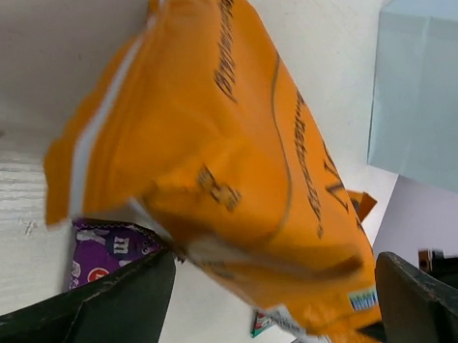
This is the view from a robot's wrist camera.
Query: How far laterally do the gripper fingers have to travel to be aligned with the dark purple candy bar? Reply in plain English.
Result: For the dark purple candy bar: 86 mm to the left.
Query: From the fingertips, how far forward (along the gripper axis) is the dark purple candy bar? Tell me briefly.
Result: Looks like 28 mm.
